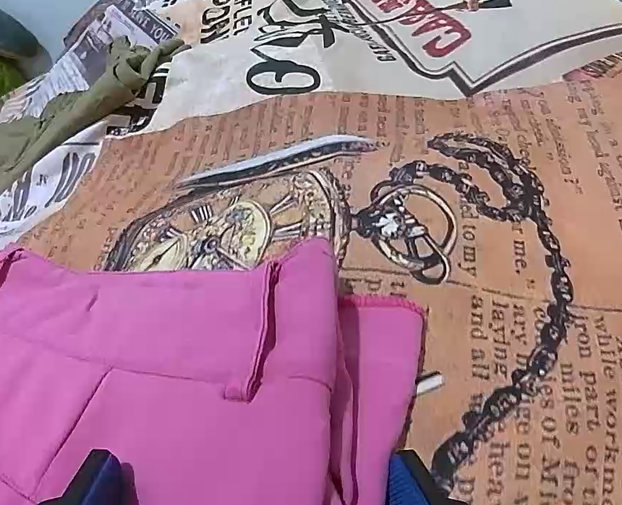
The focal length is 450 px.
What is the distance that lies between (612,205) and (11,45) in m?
1.805

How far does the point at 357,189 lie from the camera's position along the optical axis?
0.205 meters

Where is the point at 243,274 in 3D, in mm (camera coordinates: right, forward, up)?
(-23, 150, -7)

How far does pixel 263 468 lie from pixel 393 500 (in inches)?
1.34

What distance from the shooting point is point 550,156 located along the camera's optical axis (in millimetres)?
202

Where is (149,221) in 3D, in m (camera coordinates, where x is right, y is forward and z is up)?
(-0.088, 0.237, 0.019)

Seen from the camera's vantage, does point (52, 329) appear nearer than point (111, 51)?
Yes

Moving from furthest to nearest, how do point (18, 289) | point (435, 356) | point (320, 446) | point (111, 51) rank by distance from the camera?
point (111, 51), point (18, 289), point (435, 356), point (320, 446)

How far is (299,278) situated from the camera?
0.142 meters

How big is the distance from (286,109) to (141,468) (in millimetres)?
231

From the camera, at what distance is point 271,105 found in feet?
0.925

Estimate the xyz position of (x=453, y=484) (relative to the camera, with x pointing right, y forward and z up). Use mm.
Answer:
(41, 105, -60)

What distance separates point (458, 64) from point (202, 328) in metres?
0.246

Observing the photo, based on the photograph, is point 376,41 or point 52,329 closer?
point 52,329

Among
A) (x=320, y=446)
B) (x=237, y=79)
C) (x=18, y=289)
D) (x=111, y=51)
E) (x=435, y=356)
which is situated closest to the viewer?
(x=320, y=446)

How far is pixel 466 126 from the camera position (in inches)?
9.19

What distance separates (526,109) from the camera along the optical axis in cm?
22.9

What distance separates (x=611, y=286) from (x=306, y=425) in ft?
0.439

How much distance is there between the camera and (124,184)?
29.5 cm

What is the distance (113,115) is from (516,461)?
0.357 meters

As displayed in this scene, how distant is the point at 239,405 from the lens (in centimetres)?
11.3

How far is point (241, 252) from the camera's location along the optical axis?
0.630ft

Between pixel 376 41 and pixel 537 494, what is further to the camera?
pixel 376 41
